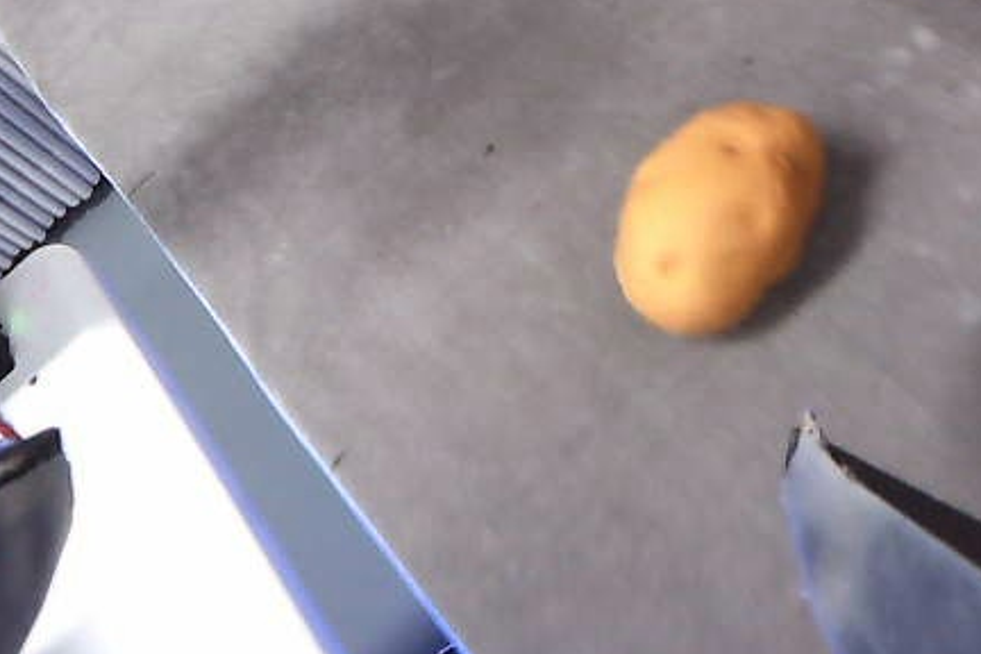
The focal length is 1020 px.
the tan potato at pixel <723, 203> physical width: 6.5 centimetres.
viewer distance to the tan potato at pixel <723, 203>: 36.2 centimetres.
